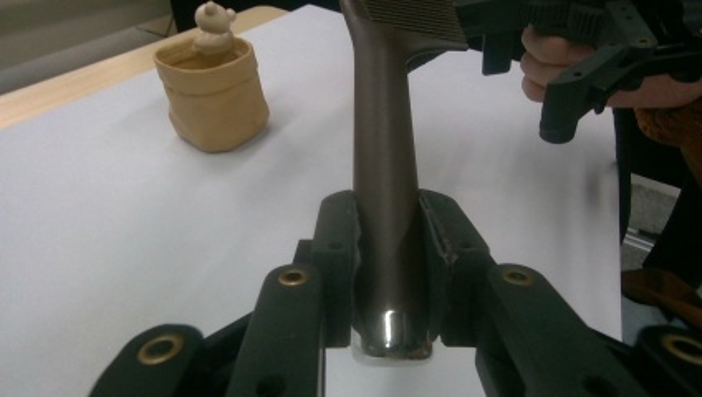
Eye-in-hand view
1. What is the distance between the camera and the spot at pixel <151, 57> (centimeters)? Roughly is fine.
Around 47 cm.
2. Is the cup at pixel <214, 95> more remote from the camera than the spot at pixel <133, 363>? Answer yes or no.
Yes.
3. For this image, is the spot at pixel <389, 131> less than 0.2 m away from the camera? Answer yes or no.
Yes.
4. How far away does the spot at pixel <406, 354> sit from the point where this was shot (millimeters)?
Around 77 mm.
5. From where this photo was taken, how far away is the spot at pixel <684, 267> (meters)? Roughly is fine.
Around 0.47 m.
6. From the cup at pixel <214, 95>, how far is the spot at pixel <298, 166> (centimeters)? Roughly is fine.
Around 9 cm.
